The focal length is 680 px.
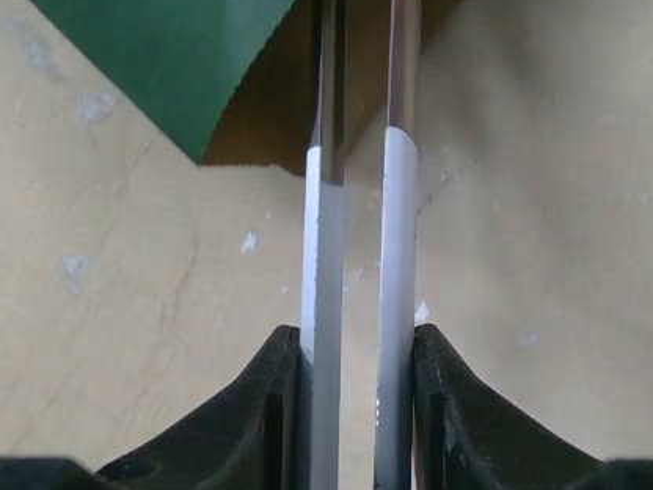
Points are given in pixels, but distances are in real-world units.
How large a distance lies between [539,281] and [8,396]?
0.786 ft

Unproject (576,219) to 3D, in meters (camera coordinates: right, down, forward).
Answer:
(0.081, -0.008, 0.214)

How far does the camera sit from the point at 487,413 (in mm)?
92

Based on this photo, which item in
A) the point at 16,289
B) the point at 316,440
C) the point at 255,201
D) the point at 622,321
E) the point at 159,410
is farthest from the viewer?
the point at 16,289

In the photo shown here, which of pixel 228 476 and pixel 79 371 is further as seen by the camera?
pixel 79 371

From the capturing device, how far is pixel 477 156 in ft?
0.736

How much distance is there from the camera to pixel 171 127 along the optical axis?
0.546 feet

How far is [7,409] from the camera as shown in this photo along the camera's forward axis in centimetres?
31.3

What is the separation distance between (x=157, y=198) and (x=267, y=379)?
18.0cm

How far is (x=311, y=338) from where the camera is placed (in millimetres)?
136

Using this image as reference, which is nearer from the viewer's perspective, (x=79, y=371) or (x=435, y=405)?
(x=435, y=405)

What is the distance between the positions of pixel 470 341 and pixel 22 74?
215 millimetres

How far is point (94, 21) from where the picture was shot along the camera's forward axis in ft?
0.572

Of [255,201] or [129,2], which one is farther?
[255,201]

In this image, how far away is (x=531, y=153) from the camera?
0.218 m

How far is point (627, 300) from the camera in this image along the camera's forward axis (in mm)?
210

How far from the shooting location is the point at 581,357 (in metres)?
0.217

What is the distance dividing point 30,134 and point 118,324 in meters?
0.089

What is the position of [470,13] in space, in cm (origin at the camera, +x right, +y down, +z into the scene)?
(4.7, -7.6, 22.2)

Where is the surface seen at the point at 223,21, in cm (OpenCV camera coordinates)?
(-2.2, -4.9, 15.2)

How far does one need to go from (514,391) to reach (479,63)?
110 mm

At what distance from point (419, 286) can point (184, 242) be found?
96 millimetres

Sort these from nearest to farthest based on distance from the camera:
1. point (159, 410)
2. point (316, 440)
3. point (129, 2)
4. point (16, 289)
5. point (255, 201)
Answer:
point (316, 440)
point (129, 2)
point (255, 201)
point (159, 410)
point (16, 289)
